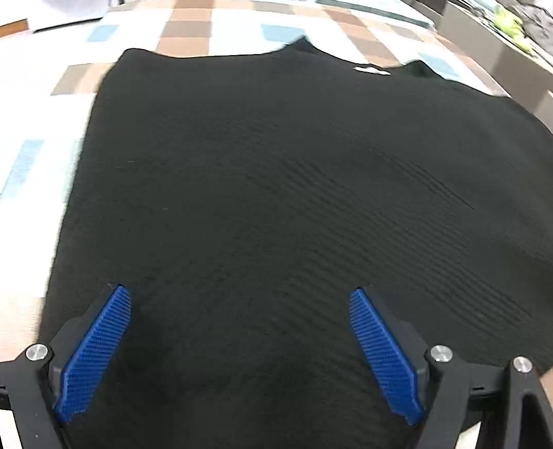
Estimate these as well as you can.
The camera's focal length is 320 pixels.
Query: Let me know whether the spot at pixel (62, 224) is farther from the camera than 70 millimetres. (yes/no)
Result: yes
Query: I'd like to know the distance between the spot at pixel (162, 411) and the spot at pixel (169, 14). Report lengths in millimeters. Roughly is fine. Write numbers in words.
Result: five hundred twenty-seven millimetres
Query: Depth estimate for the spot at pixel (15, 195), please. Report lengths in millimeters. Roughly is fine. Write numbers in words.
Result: one hundred eighty-two millimetres
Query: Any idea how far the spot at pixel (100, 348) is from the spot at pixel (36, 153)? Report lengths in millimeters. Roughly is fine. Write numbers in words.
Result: two hundred sixteen millimetres
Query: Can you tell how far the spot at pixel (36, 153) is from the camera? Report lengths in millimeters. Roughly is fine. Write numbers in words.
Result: two hundred eight millimetres
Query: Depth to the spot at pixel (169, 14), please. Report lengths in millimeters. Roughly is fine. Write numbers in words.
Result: four hundred nine millimetres
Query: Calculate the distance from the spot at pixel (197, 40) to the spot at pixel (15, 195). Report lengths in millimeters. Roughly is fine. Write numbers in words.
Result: two hundred ninety-seven millimetres
